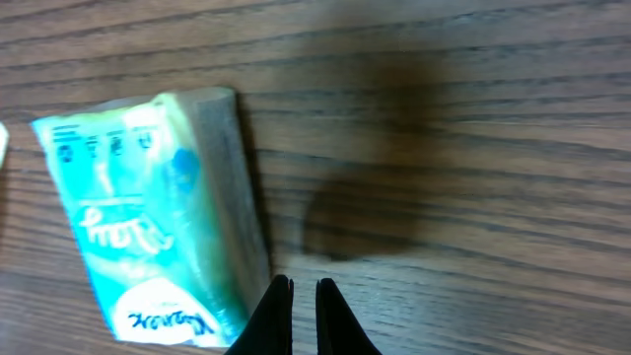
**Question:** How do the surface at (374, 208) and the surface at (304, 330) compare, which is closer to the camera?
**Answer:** surface at (374, 208)

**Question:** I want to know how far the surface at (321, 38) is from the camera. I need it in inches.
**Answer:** 3.4

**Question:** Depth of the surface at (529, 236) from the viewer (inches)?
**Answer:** 3.6

